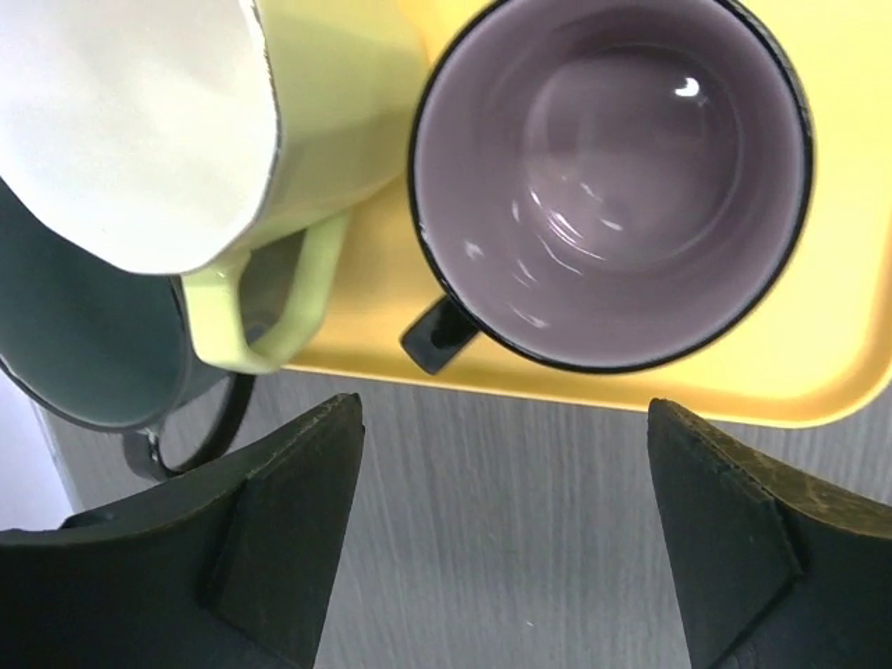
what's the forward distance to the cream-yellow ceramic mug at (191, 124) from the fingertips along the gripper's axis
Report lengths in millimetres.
58
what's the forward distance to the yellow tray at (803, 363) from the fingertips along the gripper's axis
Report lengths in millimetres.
51
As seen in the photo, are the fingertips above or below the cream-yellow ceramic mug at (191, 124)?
below
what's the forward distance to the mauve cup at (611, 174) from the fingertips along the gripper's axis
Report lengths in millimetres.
75
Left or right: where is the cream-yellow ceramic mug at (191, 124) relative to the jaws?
left
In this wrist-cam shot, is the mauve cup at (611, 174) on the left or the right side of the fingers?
right
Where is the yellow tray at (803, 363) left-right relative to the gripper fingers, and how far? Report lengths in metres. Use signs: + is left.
-0.108
